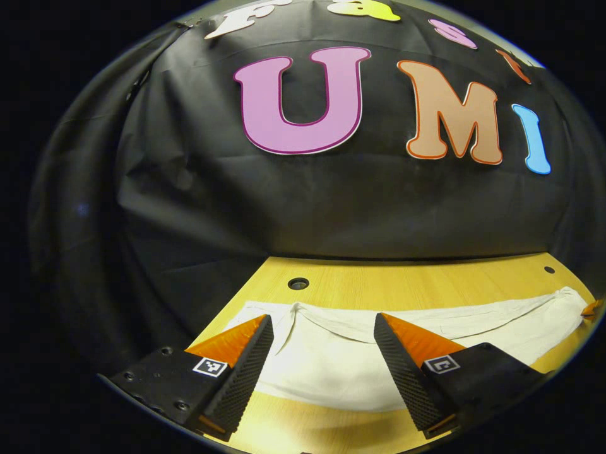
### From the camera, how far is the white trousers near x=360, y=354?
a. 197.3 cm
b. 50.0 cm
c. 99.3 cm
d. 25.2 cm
d

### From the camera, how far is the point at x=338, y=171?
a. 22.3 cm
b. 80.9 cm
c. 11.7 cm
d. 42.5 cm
d

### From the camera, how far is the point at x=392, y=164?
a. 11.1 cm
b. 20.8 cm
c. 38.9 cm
c

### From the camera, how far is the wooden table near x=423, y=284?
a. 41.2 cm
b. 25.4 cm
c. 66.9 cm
a

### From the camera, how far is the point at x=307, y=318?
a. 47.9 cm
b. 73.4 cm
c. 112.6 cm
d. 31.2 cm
d

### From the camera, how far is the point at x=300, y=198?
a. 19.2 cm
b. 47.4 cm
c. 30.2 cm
b

